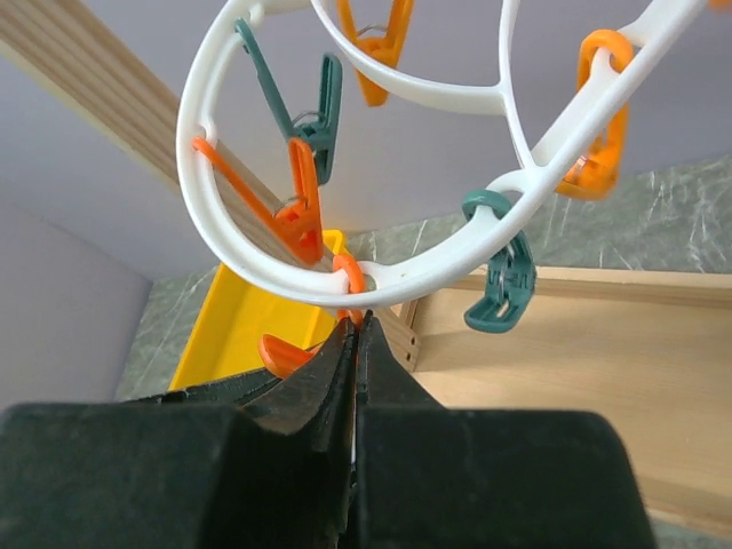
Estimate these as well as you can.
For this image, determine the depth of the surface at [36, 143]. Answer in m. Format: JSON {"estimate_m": 0.640}
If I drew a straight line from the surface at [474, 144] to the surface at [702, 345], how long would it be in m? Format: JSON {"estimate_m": 0.339}
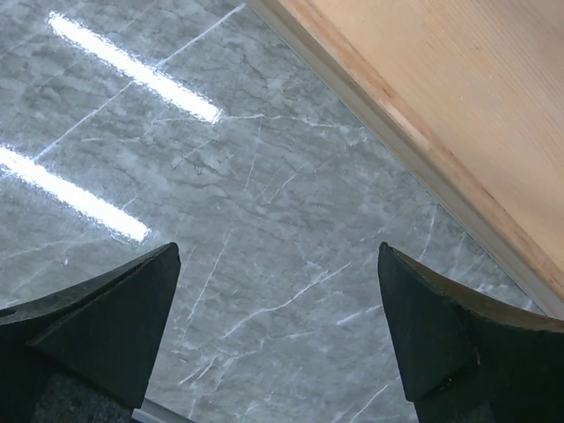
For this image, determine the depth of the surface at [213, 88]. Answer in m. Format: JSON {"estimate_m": 0.292}
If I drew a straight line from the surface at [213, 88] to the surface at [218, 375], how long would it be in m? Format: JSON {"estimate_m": 0.250}
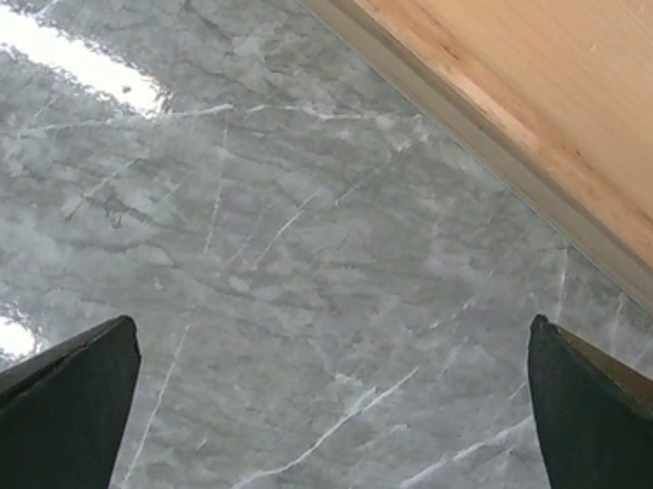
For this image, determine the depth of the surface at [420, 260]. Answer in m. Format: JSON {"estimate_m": 0.325}
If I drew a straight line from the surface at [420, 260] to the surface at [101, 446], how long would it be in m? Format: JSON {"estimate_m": 0.215}
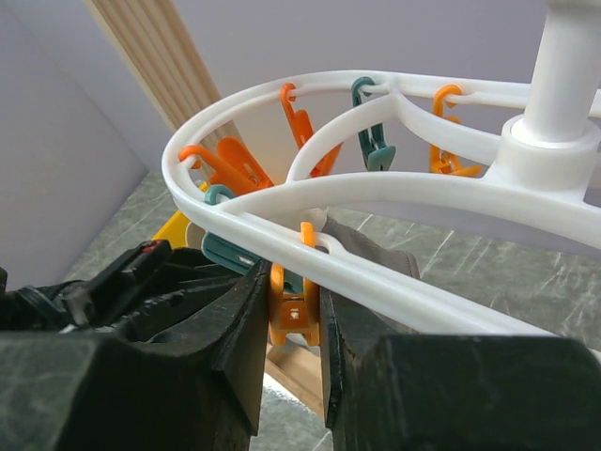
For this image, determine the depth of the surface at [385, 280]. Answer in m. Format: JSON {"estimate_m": 0.098}
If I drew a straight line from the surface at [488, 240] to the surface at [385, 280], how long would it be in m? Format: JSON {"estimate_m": 0.590}
